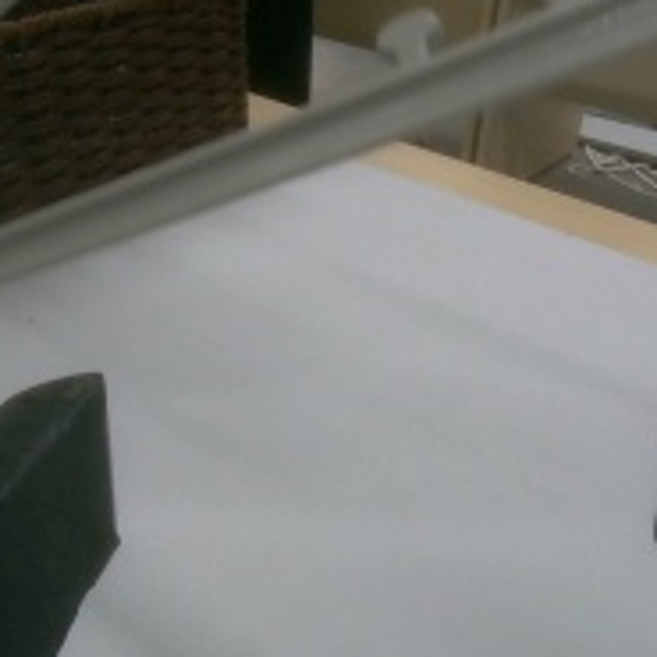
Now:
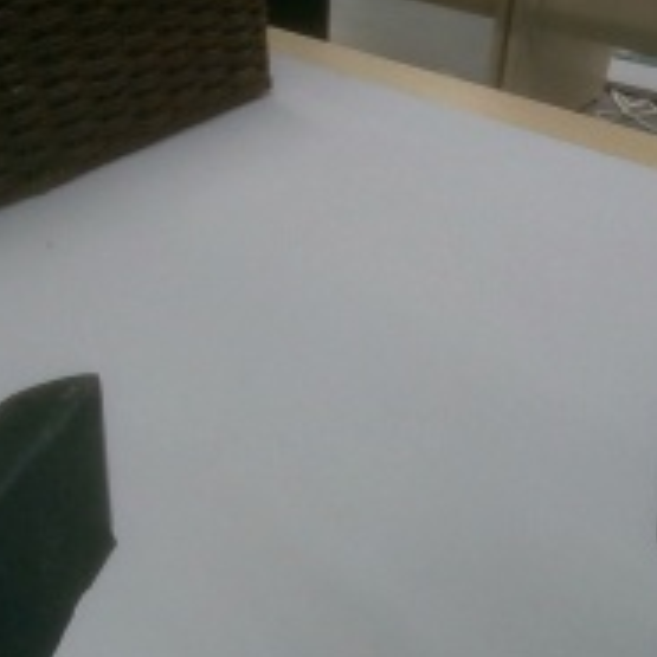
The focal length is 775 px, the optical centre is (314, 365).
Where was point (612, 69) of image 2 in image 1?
[585, 125]
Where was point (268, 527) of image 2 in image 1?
[239, 617]
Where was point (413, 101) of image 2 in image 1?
[388, 177]
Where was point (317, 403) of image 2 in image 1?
[290, 488]
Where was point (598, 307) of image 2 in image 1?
[561, 392]
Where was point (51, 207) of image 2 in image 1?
[34, 281]
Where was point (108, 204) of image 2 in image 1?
[90, 279]
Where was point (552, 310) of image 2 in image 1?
[517, 395]
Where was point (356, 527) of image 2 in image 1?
[325, 618]
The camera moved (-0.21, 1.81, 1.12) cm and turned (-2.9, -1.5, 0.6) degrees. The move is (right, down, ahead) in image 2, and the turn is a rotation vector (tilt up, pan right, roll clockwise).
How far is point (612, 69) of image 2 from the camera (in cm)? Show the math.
In image 1: (585, 125)
Lens distortion: small
Without the rotation = (585, 125) rotated by (2.9, 1.5, -0.6) degrees = (610, 76)
Parallax in y = 76 - 69 = 7 px, too small to triangulate
Depth by eye ≈ 216.1 cm
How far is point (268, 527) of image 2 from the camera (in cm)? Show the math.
In image 1: (239, 617)
Lens distortion: small
Without the rotation = (239, 617) rotated by (2.9, 1.5, -0.6) degrees = (263, 574)
Parallax in y = 574 - 527 = 47 px
Pixels from centre = 574 - 365 = 209 px
Depth = (focal length · move down - pixels from centre · move ahead) / parallax = (775 · 1.81 - 209 · 1.12) / 47 = (1402.75 - 234.08) / 47 = 1168.67 / 47 = 24.9 cm
